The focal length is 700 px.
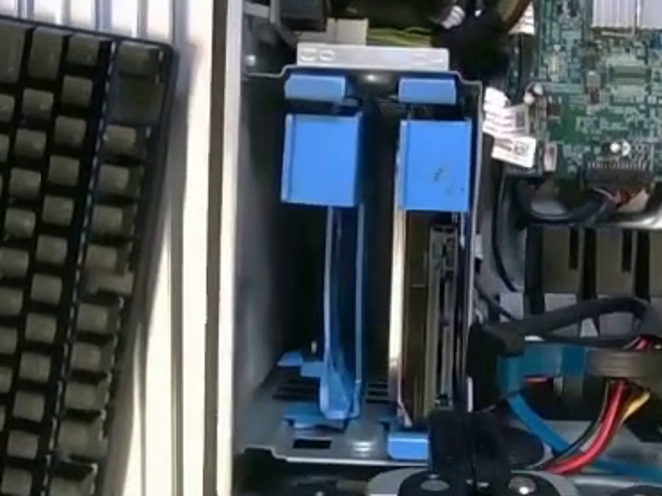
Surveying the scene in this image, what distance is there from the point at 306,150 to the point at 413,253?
0.147 ft

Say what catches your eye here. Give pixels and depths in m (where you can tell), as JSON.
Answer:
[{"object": "disk", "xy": [431, 299], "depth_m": 0.213}, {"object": "keyboard", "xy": [2, 317], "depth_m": 0.363}, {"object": "drive cage", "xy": [255, 317]}]

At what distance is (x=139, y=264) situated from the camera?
0.367 metres

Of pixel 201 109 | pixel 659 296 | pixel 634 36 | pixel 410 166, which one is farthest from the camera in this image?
pixel 201 109

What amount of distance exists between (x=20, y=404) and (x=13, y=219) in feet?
0.294

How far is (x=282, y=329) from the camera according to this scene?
281mm

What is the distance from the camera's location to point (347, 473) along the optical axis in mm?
214

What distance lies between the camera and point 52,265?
0.355 metres

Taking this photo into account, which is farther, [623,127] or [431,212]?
[623,127]

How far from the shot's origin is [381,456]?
216 mm

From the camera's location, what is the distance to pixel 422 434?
210 mm

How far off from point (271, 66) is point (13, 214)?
181mm

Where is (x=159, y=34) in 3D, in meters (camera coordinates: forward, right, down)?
(0.375, -0.089, -0.113)

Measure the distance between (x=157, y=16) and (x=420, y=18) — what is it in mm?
139

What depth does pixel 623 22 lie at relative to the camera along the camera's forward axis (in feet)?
1.031

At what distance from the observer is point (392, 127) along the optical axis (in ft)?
0.785

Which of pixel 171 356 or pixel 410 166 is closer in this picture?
pixel 410 166

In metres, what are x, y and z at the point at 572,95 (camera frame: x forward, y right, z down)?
(0.328, 0.117, -0.075)
